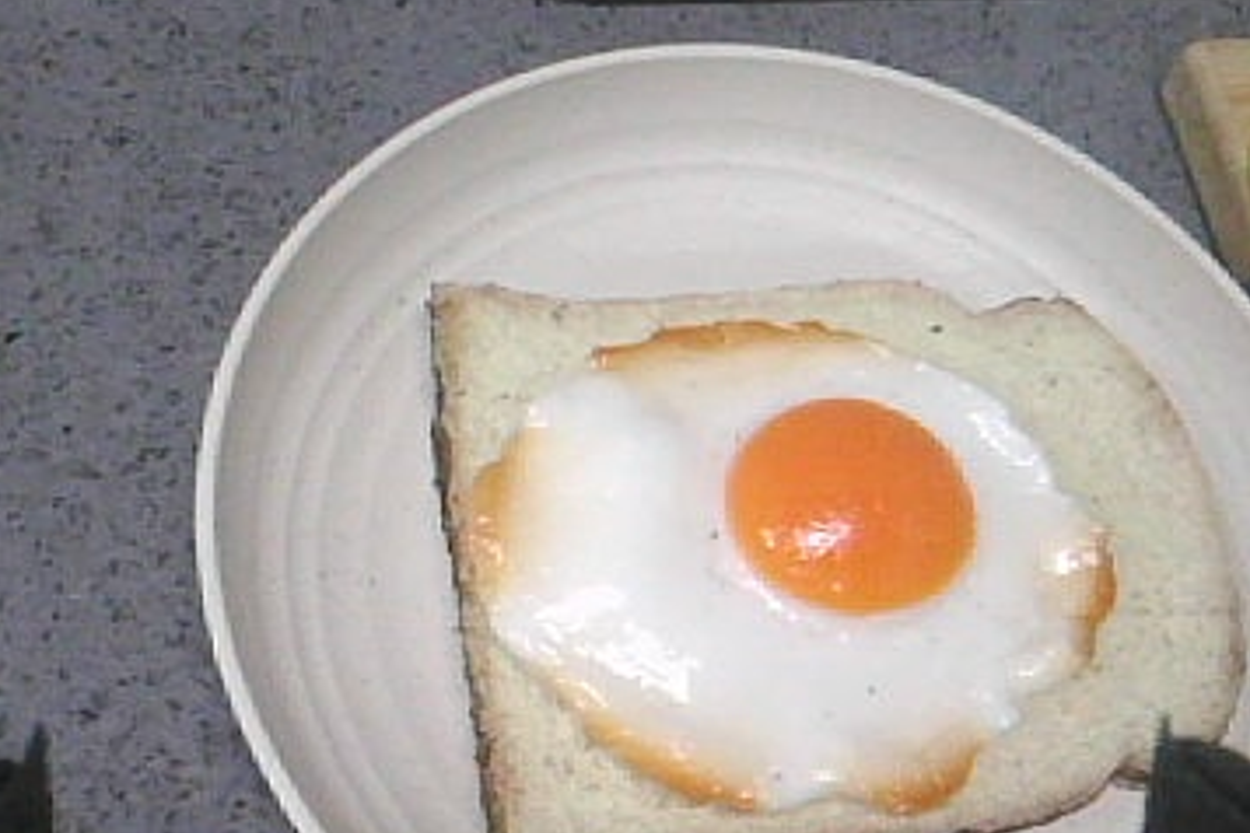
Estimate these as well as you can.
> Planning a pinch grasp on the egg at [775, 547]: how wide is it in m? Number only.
0.090
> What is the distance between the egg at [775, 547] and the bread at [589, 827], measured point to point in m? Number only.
0.055
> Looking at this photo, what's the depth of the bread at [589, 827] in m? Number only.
0.262
